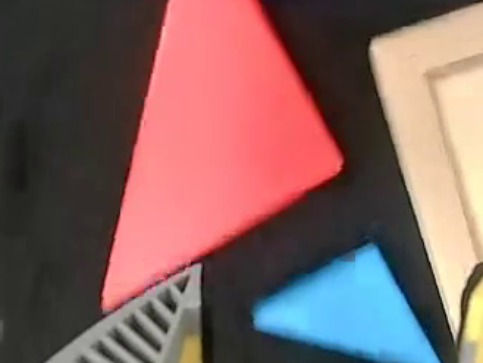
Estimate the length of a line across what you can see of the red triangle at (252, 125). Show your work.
True size ≈ 4.2 cm
Endpoints: (146, 101), (334, 144)
Size in pixels = sqrt((334 - 146)^2 + (144 - 101)^2) = 193 px
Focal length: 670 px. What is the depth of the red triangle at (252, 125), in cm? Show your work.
Depth = focal length * true size / size in pixels = 670 * 4.2 / 193 = 14.6 cm
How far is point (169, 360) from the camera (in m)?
0.10
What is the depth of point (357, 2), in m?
0.15
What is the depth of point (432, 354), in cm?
14.9
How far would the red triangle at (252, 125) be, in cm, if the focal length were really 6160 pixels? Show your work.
Depth = focal length * true size / size in pixels = 6160 * 4.2 / 193 = 134.1 cm
